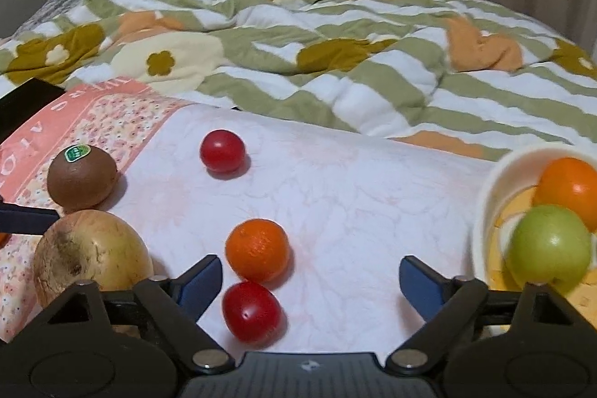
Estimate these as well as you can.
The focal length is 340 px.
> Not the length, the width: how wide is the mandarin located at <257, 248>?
3.5cm
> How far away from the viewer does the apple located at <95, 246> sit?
14.0cm
